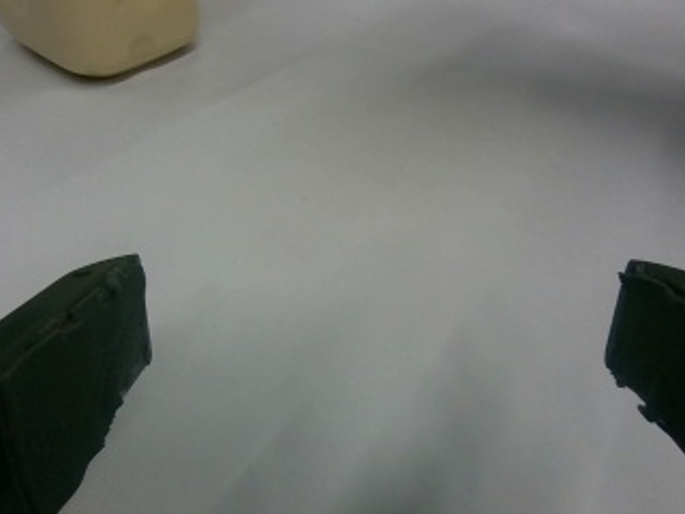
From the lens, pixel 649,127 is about 27.6 cm away.
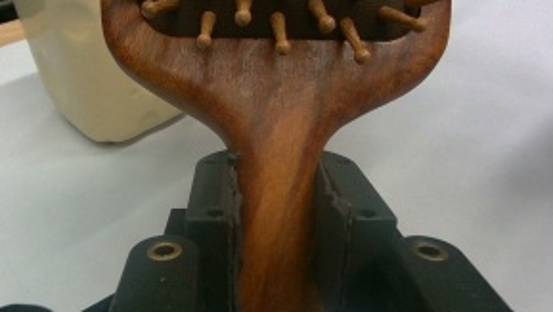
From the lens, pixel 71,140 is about 25.9 cm away.
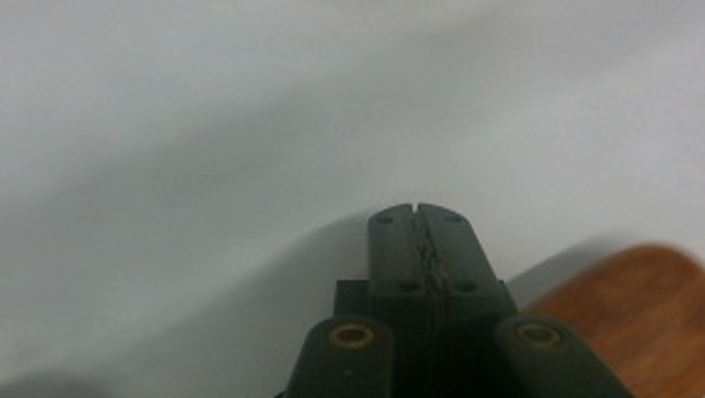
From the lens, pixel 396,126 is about 12.3 cm away.
